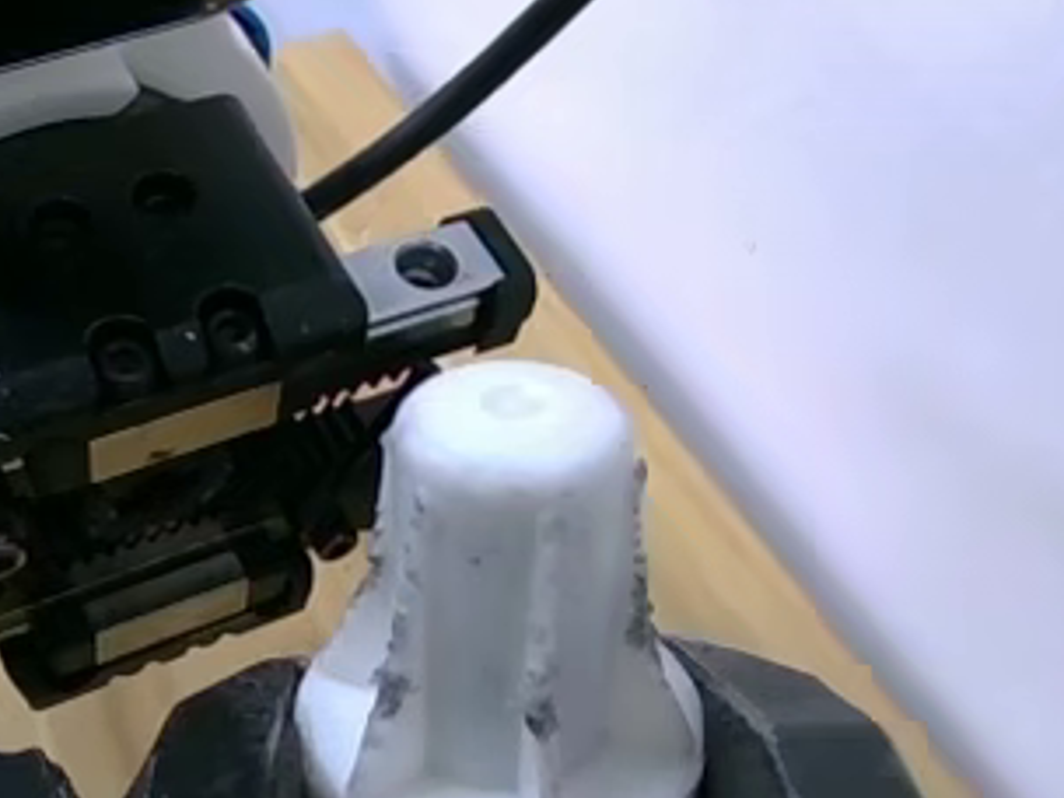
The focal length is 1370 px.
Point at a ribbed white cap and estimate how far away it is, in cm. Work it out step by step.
Position in the image: (495, 708)
Endpoints: (299, 715), (698, 715)
Size in pixels = 698 - 299 = 399 px
True size ~ 2.5 cm
Distance from the camera = focal length * true size / size in pixels = 1370 * 2.5 / 399 = 8.6 cm
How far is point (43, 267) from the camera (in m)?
0.12
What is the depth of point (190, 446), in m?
0.13
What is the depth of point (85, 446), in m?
0.12
